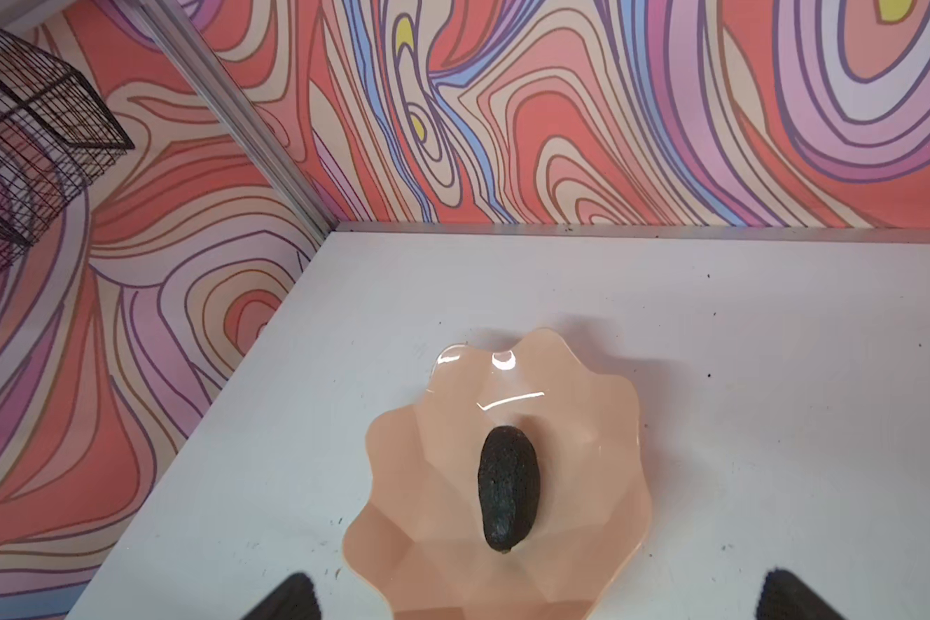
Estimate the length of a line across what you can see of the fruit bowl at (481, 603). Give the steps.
Actual size ≈ 24.1 cm
Edge pixels: (354, 519), (646, 482)
Size in pixels = √((646 − 354)² + (519 − 482)²) = 294 px
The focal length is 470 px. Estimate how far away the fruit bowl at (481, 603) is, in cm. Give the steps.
Depth = focal length × actual size / size in pixels = 470 × 24.1 / 294 = 38.5 cm
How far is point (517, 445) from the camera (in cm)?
38.9
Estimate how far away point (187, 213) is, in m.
0.641
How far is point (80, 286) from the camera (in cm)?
54.6
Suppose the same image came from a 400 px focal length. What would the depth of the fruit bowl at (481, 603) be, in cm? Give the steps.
Depth = focal length × actual size / size in pixels = 400 × 24.1 / 294 = 32.8 cm
